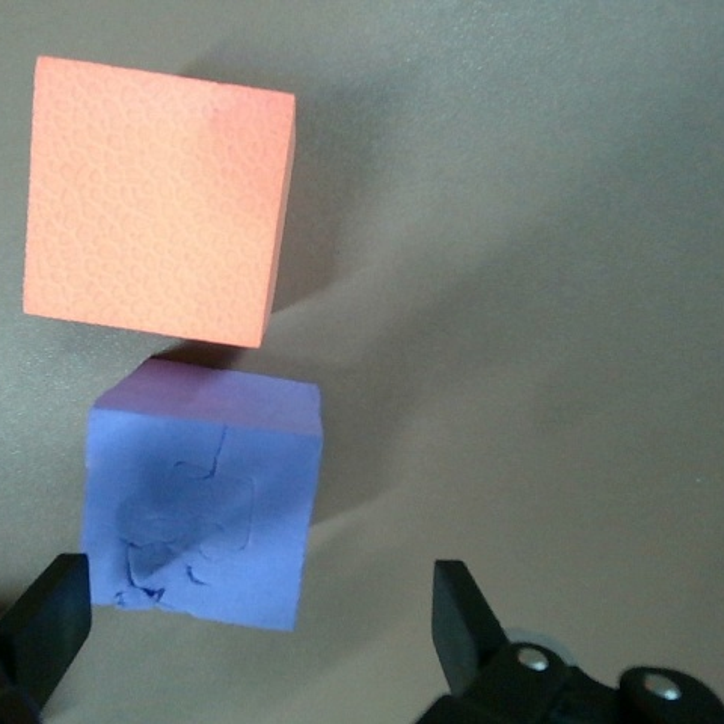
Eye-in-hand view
<question>The gripper must shift which way to line up with the small purple cube at <199, 513>, left or right?</question>
<answer>Left</answer>
<question>Up or down, going by the wrist camera, to point the end effector at the small purple cube at <199, 513>?</question>
<answer>Up</answer>
